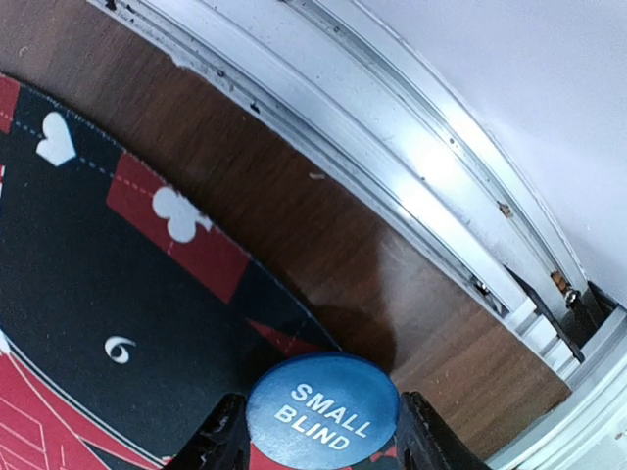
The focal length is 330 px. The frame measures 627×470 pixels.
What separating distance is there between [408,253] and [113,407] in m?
0.123

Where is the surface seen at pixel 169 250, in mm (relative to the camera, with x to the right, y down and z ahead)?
(-39, 5, 82)

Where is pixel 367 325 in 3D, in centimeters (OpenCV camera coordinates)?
(1.5, 2.8, 9.7)

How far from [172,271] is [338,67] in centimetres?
8.7

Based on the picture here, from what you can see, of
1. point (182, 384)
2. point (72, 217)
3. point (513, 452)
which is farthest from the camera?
point (513, 452)

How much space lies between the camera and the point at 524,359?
112 millimetres

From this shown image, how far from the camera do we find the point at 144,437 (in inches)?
4.22

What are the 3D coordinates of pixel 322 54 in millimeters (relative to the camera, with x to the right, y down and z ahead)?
(2, -63, 106)

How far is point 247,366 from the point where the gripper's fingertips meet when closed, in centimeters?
2.7

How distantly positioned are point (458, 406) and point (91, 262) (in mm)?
143

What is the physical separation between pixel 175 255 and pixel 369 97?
0.274 ft

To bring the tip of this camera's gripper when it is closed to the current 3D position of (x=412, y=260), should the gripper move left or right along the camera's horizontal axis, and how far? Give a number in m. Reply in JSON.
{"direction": "right", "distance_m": 0.025}

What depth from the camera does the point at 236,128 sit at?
0.076 metres

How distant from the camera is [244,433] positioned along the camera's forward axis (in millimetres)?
90

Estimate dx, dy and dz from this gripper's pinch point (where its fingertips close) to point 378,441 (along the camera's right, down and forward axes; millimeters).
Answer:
(18, 14, 2)

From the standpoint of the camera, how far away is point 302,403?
3.49 inches

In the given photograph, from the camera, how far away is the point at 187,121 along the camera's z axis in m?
0.074

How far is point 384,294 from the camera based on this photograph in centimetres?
9.4

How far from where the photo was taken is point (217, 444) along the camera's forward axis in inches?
2.69

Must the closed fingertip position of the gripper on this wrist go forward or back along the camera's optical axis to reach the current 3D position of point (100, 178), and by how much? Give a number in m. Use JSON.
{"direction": "back", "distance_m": 0.018}

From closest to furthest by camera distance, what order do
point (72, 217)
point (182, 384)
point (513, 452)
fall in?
1. point (72, 217)
2. point (182, 384)
3. point (513, 452)

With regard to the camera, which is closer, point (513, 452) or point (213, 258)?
point (213, 258)

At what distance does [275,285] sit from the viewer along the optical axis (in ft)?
0.286

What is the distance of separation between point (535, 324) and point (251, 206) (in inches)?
5.17

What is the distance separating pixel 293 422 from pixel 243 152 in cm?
7.9

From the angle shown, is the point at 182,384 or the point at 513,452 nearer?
the point at 182,384
